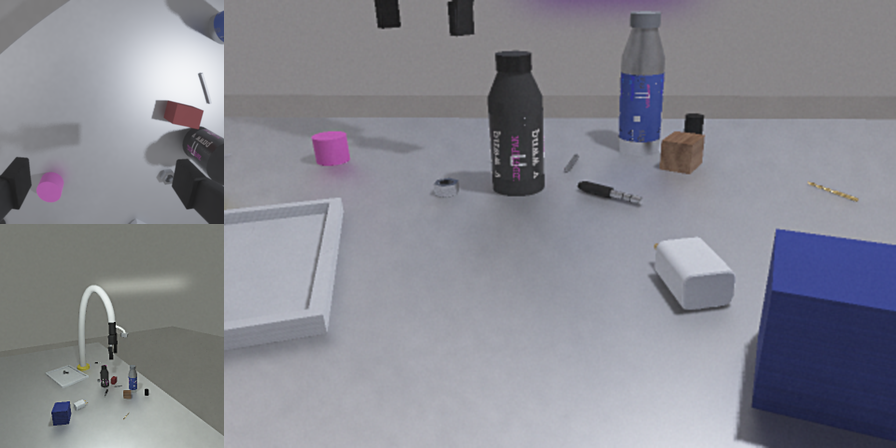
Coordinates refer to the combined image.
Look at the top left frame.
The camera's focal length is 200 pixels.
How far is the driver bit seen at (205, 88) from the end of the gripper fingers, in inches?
7.5 inches
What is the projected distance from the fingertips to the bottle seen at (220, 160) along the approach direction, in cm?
3.8 centimetres
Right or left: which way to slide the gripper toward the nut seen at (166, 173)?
right
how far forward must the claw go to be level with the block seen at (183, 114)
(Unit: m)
0.092 metres
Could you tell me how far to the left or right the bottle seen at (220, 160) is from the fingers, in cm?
right: 12.2 centimetres
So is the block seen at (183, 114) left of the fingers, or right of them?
right
